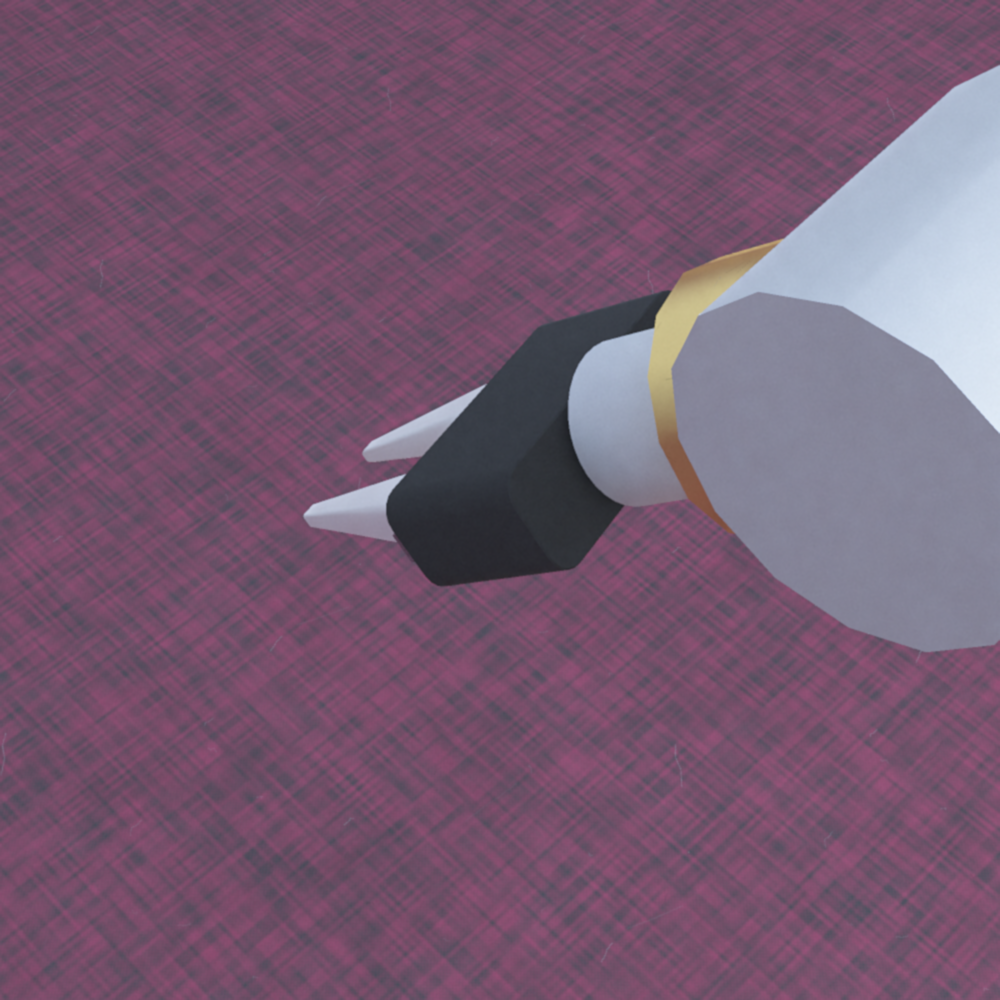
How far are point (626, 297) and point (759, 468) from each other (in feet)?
2.503

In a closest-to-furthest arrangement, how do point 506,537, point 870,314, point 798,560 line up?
1. point 870,314
2. point 798,560
3. point 506,537

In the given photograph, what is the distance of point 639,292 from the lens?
1.180 metres

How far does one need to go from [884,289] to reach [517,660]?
64.7cm

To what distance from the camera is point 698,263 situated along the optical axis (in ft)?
3.929

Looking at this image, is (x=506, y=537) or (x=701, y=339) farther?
(x=506, y=537)

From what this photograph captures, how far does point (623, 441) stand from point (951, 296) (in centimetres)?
12.8

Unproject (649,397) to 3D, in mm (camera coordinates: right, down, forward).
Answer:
(39, -27, 475)

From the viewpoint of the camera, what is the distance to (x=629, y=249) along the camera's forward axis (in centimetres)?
120.5

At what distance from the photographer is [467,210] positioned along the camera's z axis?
122.5 cm

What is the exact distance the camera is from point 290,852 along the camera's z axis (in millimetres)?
930

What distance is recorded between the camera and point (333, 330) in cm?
115.5

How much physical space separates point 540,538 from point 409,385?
25.48 inches

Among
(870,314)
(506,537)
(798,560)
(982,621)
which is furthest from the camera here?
(506,537)

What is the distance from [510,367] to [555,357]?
0.021 metres

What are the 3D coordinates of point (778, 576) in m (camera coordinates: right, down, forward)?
(0.068, 0.019, 0.446)

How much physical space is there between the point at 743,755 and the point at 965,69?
0.611 m

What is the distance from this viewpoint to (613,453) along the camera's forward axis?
1.603 feet

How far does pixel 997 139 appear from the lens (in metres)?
0.407

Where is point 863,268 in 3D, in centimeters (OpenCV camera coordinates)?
(7.6, -4.9, 38.1)

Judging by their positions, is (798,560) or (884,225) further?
(798,560)

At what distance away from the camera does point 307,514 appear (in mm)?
596

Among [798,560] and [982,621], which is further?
[798,560]
